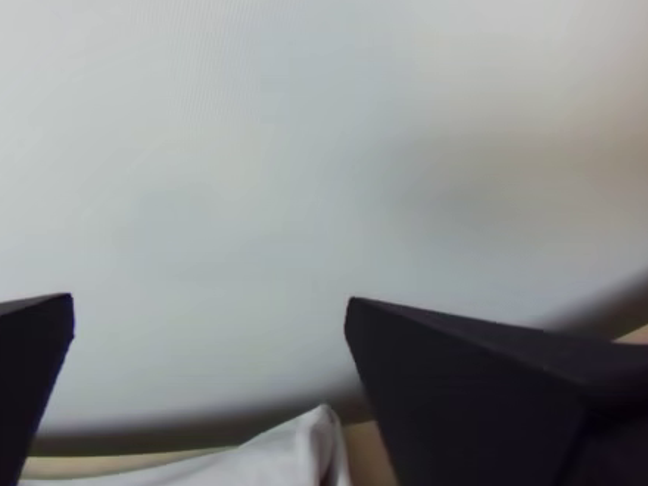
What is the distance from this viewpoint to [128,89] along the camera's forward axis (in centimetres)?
14.7

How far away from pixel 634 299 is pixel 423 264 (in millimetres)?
159

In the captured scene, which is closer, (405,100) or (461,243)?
(405,100)

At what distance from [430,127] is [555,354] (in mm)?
123

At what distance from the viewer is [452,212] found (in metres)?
0.201

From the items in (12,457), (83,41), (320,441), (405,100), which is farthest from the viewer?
(320,441)

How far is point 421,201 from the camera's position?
0.195 metres

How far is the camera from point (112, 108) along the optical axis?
0.492ft

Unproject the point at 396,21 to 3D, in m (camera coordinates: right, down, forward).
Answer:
(0.025, -0.068, 0.147)

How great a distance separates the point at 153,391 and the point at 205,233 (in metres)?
0.114

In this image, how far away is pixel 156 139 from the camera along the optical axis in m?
0.160

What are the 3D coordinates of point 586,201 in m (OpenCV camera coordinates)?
(0.123, -0.015, 0.211)

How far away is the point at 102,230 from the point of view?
0.595 ft

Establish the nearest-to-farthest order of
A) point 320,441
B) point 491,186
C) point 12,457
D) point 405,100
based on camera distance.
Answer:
point 12,457
point 405,100
point 491,186
point 320,441

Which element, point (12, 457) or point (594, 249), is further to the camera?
point (594, 249)

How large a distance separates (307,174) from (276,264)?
0.044 metres

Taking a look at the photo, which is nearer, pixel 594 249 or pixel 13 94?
pixel 13 94

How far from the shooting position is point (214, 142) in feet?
0.540

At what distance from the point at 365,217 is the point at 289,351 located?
0.084 m

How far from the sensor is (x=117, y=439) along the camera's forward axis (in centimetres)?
27.5

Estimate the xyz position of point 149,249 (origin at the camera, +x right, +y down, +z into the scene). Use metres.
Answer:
(-0.068, 0.003, 0.191)

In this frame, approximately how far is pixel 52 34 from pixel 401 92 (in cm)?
11.5

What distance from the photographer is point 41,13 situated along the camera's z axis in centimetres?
12.4
